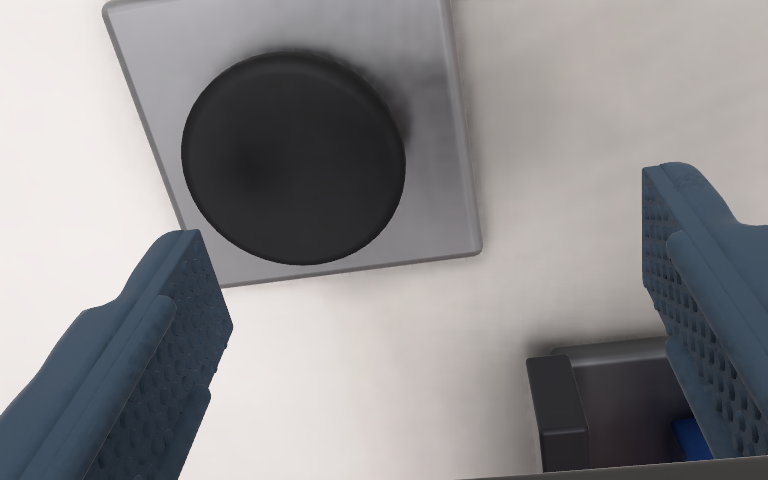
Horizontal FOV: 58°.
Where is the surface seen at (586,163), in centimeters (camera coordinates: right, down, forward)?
(7.1, -2.7, 24.1)

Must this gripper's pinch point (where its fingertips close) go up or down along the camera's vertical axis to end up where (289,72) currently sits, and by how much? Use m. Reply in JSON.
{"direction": "up", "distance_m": 0.051}

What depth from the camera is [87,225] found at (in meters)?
0.266

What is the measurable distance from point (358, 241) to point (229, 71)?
6.5cm

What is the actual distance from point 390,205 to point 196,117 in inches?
2.51

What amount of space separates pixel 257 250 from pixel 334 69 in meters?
0.065

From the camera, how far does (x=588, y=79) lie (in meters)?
0.227

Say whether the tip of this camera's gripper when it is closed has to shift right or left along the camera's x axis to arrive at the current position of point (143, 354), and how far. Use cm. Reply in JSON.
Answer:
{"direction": "left", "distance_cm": 4.9}

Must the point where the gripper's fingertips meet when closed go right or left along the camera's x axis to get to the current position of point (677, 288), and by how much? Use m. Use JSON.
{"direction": "right", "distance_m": 0.045}

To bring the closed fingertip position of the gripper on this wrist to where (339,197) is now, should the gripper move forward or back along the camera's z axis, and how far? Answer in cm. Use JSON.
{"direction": "forward", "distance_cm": 6.0}

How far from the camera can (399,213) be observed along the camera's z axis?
0.244m

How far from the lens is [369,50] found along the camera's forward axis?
0.710 feet

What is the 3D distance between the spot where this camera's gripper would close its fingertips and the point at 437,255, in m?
0.099

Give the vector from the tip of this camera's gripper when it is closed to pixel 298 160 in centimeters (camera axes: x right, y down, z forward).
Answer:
(-3.4, -2.7, 5.5)

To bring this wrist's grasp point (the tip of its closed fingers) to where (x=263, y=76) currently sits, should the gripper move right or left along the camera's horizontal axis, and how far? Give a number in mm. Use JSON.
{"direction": "left", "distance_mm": 43}

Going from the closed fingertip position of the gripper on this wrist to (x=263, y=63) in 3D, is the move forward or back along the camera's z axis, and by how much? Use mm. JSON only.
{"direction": "forward", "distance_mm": 42}

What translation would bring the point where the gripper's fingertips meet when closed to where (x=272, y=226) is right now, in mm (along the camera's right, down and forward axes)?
(-44, -7, 67)

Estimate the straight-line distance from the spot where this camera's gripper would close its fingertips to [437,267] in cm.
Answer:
11.3

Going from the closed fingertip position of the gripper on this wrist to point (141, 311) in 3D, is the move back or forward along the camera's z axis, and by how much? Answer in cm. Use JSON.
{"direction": "back", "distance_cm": 2.8}

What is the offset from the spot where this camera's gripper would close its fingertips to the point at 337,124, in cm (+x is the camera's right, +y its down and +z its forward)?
(-2.2, -3.7, 4.8)
